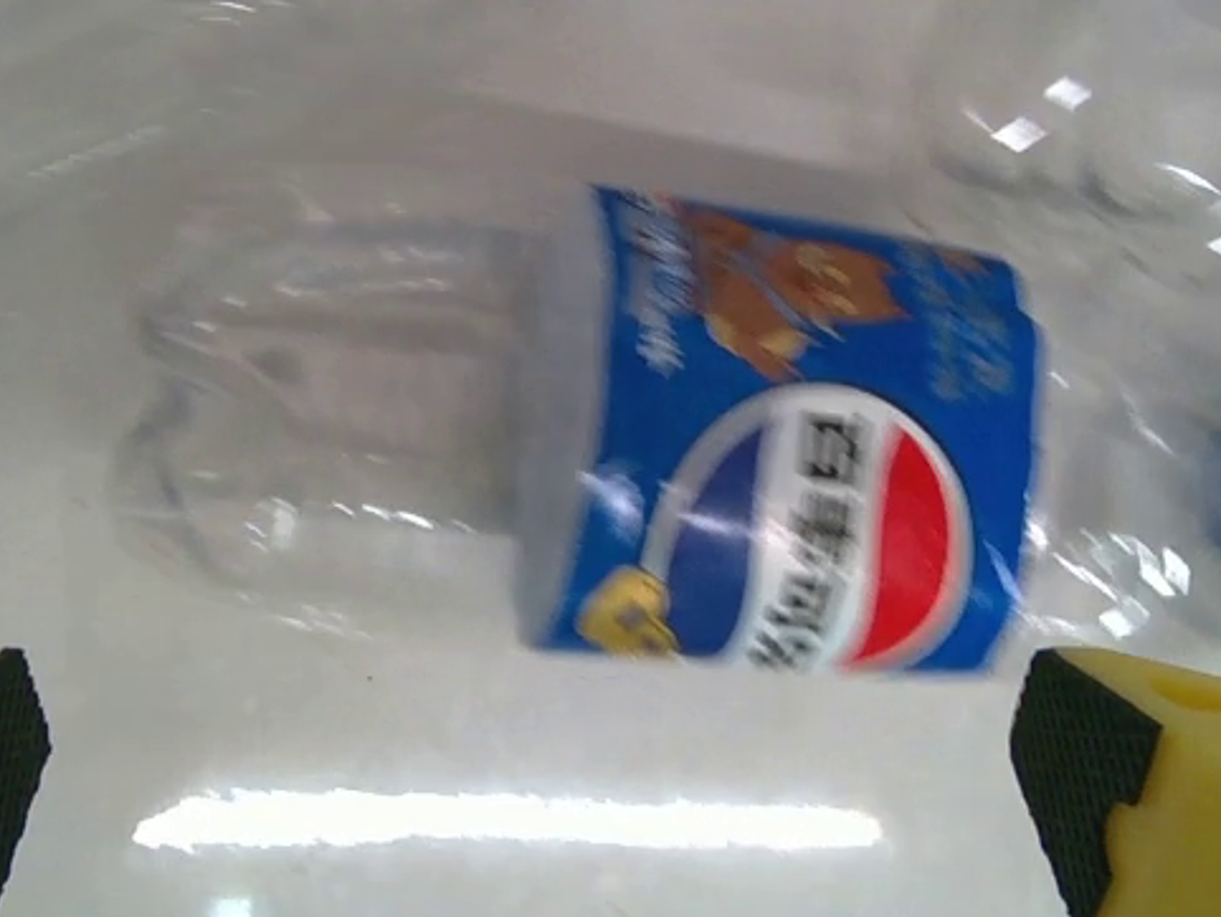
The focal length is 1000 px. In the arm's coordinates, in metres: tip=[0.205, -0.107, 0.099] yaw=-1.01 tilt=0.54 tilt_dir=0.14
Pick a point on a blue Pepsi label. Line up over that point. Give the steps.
Blue Pepsi label: pixel (811, 472)
Spot straight below the gripper: (404, 546)
Error right in the image ≈ 0.052 m
Error up in the image ≈ 0.016 m
Image right, in the arm's axes = (cos(yaw), sin(yaw)) = (cos(-1.01), sin(-1.01)) = (0.532, -0.847)
Image up, in the arm's axes = (-sin(yaw), cos(yaw)) = (0.847, 0.532)
Move = error right × image right + error up × image up = 0.052 × (0.532, -0.847) + 0.016 × (0.847, 0.532) = (0.041, -0.036) m
New position = tip + move = (0.205, -0.107) + (0.041, -0.036) = (0.246, -0.143) m
Length of the move = √(0.041² + (-0.036)²) = 0.055 m
Lined up to begin with (within 0.02 m)? 0.055 ≥ 0.02, so no
